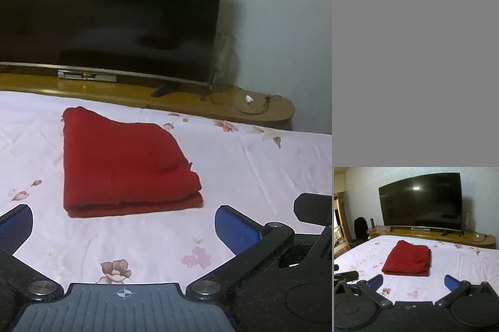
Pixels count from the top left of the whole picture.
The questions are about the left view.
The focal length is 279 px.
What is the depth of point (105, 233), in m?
0.366
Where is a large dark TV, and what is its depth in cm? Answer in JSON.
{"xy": [95, 2], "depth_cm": 103.1}
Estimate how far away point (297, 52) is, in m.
1.206
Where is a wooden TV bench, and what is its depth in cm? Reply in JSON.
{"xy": [254, 106], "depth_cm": 113.2}
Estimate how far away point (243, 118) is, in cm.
101.4
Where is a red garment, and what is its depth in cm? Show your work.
Pixel: (124, 166)
Edge pixels: (63, 162), (188, 161)
Apparent size = sqrt((188 - 63)**2 + (162 - 161)**2) = 125 px
Actual size ~ 21.7 cm
Distance = focal length * actual size / apparent size = 279 * 21.7 / 125 = 48.4 cm
